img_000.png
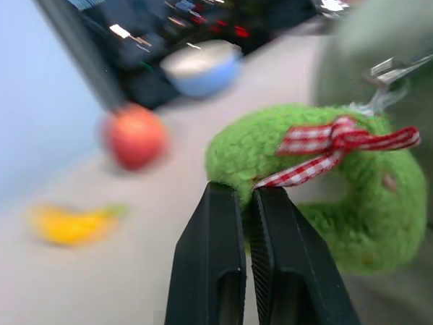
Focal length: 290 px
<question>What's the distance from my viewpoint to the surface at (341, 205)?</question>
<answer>9 centimeters</answer>
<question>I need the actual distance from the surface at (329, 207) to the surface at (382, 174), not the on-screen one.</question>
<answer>2 centimeters</answer>
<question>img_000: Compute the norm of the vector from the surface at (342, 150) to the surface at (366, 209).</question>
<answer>2 centimeters</answer>
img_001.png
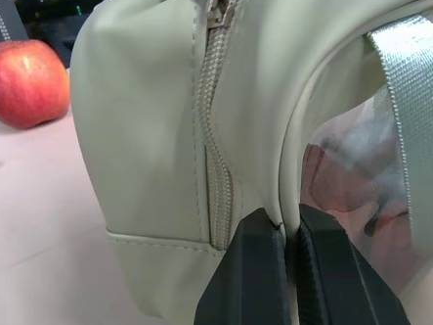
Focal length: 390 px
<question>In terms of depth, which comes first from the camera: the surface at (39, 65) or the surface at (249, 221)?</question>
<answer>the surface at (249, 221)</answer>
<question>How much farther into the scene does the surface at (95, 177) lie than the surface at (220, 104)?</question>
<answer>4 centimeters</answer>
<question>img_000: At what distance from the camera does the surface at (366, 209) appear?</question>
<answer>8 centimeters</answer>
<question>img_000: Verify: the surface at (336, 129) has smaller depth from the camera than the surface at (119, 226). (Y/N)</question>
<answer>Y</answer>
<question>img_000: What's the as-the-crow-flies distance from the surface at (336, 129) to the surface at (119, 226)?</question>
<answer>29 centimeters</answer>
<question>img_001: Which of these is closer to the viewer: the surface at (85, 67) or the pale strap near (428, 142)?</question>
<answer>the pale strap near (428, 142)</answer>
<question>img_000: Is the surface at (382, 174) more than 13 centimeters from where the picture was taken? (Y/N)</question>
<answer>N</answer>
